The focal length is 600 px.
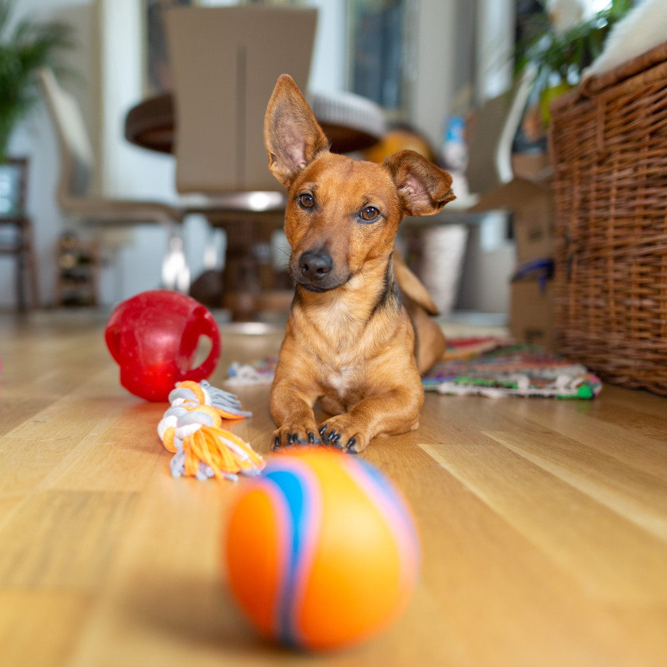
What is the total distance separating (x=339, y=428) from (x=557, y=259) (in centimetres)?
156

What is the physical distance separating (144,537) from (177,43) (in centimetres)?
309

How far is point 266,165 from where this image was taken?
11.1 feet

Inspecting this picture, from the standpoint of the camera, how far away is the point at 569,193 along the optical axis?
7.43 feet

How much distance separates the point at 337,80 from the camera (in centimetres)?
762

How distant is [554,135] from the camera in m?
2.33

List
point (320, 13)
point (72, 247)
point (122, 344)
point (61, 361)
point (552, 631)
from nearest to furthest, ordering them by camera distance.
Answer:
point (552, 631) → point (122, 344) → point (61, 361) → point (320, 13) → point (72, 247)

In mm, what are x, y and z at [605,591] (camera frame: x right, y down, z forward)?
(318, 301, 697)

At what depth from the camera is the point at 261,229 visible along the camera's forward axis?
4.33 meters

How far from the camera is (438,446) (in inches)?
51.9

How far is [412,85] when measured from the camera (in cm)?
695

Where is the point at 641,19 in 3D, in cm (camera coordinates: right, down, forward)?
(90, -92, 175)

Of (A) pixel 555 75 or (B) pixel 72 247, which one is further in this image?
(B) pixel 72 247

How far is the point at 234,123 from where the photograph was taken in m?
3.33

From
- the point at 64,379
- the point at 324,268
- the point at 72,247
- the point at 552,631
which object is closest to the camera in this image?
the point at 552,631

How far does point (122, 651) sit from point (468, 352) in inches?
88.6

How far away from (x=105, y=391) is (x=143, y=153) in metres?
6.30

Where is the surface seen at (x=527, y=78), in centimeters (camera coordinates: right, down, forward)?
(108, -141, 331)

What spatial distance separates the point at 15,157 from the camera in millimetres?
6625

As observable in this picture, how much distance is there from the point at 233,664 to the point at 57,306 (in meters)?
6.98

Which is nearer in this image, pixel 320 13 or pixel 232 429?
pixel 232 429

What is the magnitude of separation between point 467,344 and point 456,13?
5.14 metres

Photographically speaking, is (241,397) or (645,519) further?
(241,397)
